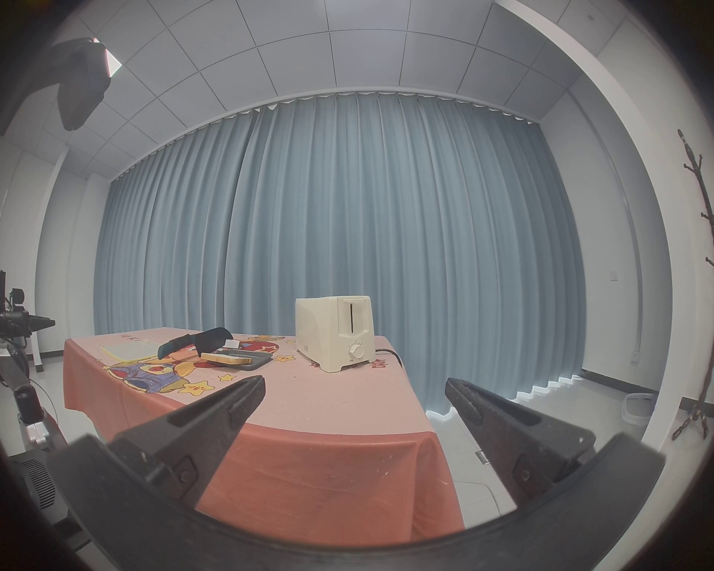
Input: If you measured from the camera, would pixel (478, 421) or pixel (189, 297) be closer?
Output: pixel (478, 421)
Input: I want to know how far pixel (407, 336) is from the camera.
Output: 4.2 feet
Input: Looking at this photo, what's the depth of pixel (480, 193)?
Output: 4.3 feet
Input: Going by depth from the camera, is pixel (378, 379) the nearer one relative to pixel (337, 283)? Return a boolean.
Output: true
